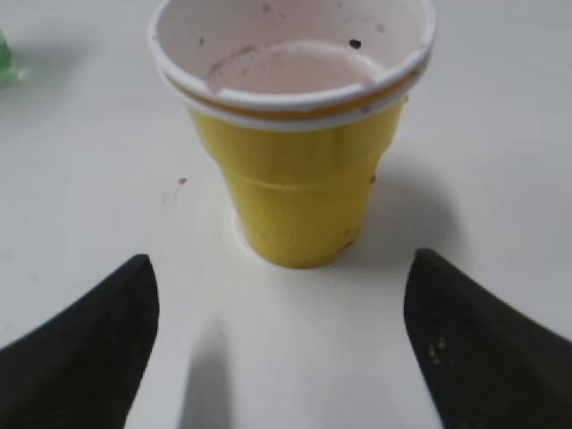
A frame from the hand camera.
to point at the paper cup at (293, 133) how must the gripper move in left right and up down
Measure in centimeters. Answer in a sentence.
Along its own axes, the gripper should go toward the paper cup at (293, 133) by 0.2 centimetres right and 4.6 centimetres up.

